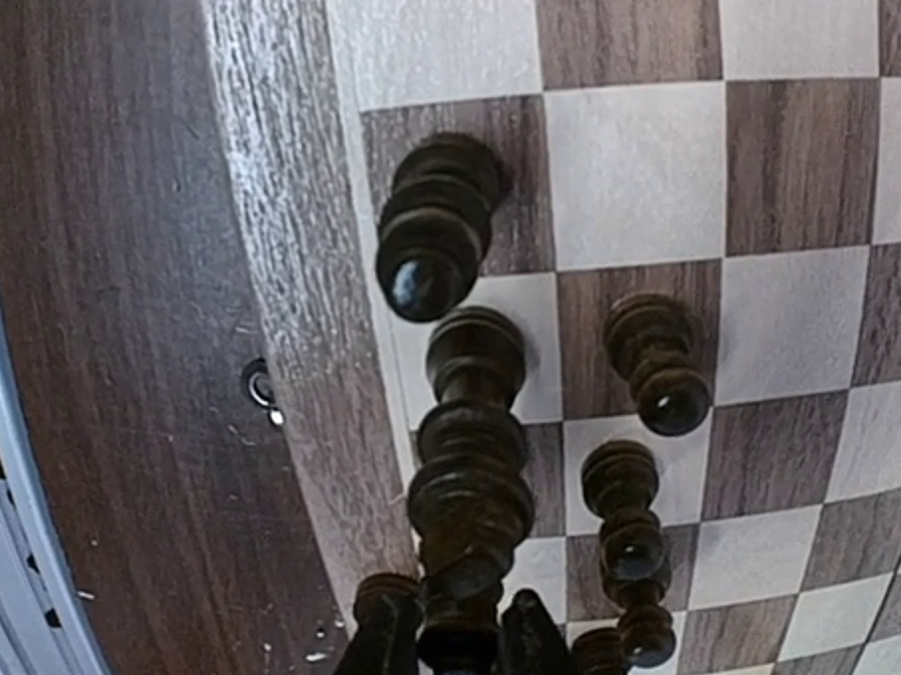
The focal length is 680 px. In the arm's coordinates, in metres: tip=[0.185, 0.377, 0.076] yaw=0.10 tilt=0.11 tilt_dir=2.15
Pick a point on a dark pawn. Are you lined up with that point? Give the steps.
Dark pawn: pixel (649, 330)
Where the gripper would land: (458, 618)
Gap right in the image ≈ 0.030 m
Gap up in the image ≈ 0.035 m
Image right, in the arm's axes = (cos(yaw), sin(yaw)) = (cos(0.10), sin(0.10)) = (0.995, 0.100)
Image up, in the arm's axes = (-sin(yaw), cos(yaw)) = (-0.100, 0.995)
Move = gap right · image right + gap up · image up = 0.030 · (0.995, 0.100) + 0.035 · (-0.100, 0.995) = (0.026, 0.038) m
Target = tip + move = (0.185, 0.377) + (0.026, 0.038) = (0.211, 0.415) m
Distance to move = √(0.026² + 0.038²) = 0.046 m
Lined up (within 0.02 m)? 0.046 ≥ 0.02, so no
